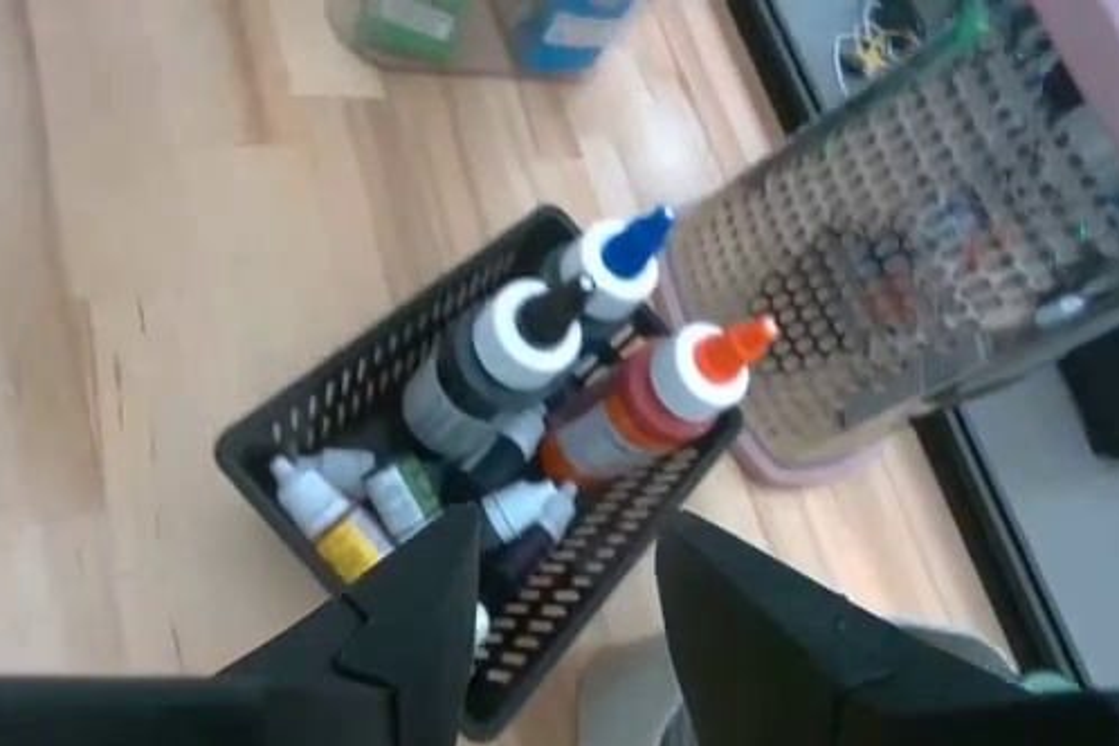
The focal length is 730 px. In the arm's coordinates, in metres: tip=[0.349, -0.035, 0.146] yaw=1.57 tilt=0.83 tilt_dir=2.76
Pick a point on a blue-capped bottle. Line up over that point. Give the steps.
Blue-capped bottle: at (623, 248)
Going straight down, the gripper lands at: (368, 632)
Offset right in the image ≈ 0.045 m
Offset up in the image ≈ 0.099 m
Image right, in the arm's axes = (cos(yaw), sin(yaw)) = (cos(1.57), sin(1.57)) = (0.001, 1.000)
Image up, in the arm's axes = (-sin(yaw), cos(yaw)) = (-1.000, 0.001)
Move = offset right × image right + offset up × image up = 0.045 × (0.001, 1.000) + 0.099 × (-1.000, 0.001) = (-0.099, 0.045) m
New position = tip + move = (0.349, -0.035) + (-0.099, 0.045) = (0.250, 0.010) m
Distance to move = √((-0.099)² + 0.045²) = 0.109 m
Lined up before moving (within 0.02 m)? 0.109 ≥ 0.02, so no
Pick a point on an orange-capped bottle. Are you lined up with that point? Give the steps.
Orange-capped bottle: at (668, 394)
Going straight down, the gripper lands at: (368, 632)
Offset right in the image ≈ 0.069 m
Offset up in the image ≈ 0.064 m
Image right, in the arm's axes = (cos(yaw), sin(yaw)) = (cos(1.57), sin(1.57)) = (0.001, 1.000)
Image up, in the arm's axes = (-sin(yaw), cos(yaw)) = (-1.000, 0.001)
Move = offset right × image right + offset up × image up = 0.069 × (0.001, 1.000) + 0.064 × (-1.000, 0.001) = (-0.064, 0.069) m
New position = tip + move = (0.349, -0.035) + (-0.064, 0.069) = (0.285, 0.034) m
Distance to move = √((-0.064)² + 0.069²) = 0.094 m
Lined up (within 0.02 m)? 0.094 ≥ 0.02, so no
